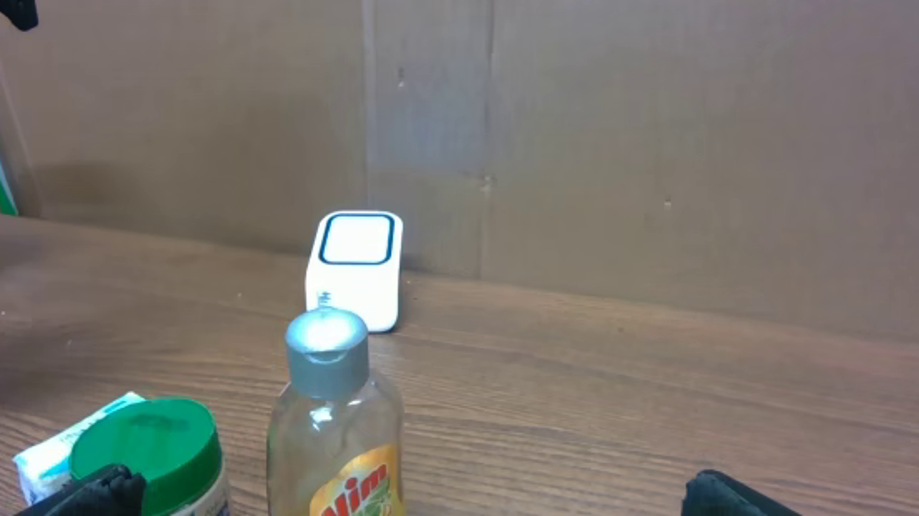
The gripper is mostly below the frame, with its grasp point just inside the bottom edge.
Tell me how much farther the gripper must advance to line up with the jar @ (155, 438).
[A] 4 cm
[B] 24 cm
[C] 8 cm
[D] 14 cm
D
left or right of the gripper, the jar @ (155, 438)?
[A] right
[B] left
B
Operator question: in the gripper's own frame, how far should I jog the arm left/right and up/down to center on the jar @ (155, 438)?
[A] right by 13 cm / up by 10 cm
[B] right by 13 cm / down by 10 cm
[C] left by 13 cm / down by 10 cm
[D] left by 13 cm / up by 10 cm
C
